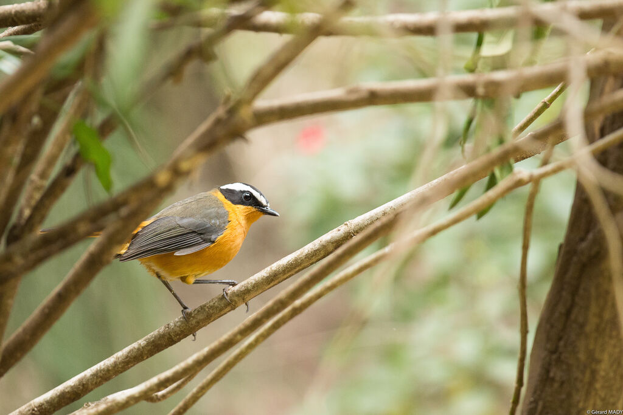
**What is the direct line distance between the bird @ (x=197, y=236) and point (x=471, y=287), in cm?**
21.0cm.

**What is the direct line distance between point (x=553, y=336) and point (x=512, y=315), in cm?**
21.0cm.

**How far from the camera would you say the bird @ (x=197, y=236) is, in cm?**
57.4cm.

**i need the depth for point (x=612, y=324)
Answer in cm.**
41.8cm.

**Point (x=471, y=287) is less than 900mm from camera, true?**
Yes.

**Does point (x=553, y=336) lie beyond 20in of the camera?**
No.

